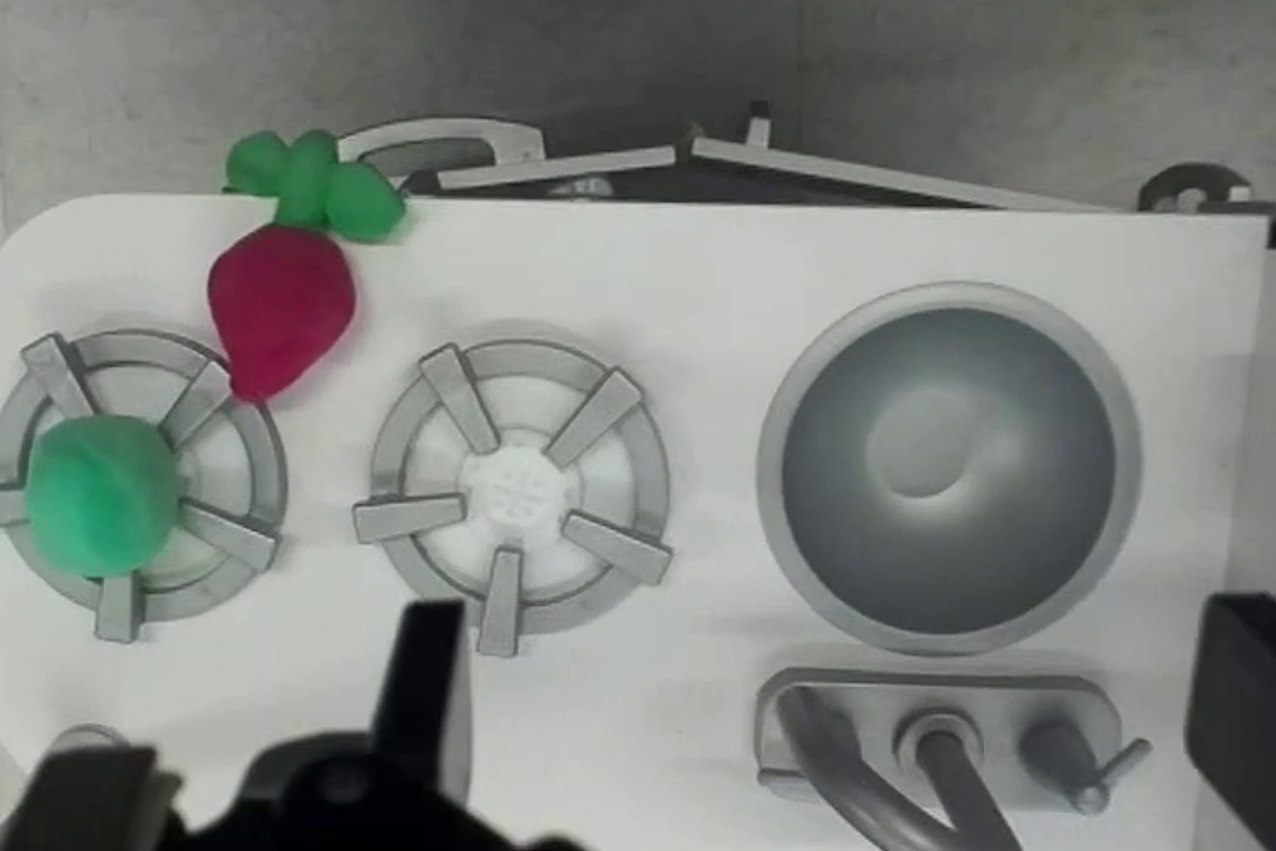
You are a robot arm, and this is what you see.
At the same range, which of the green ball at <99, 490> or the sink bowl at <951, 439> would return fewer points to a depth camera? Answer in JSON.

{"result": "the green ball"}

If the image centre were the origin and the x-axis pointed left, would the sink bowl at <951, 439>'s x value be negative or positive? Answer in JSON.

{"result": "negative"}

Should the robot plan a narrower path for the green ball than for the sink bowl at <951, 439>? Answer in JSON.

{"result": "yes"}

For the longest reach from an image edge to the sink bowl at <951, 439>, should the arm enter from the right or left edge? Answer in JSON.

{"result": "left"}

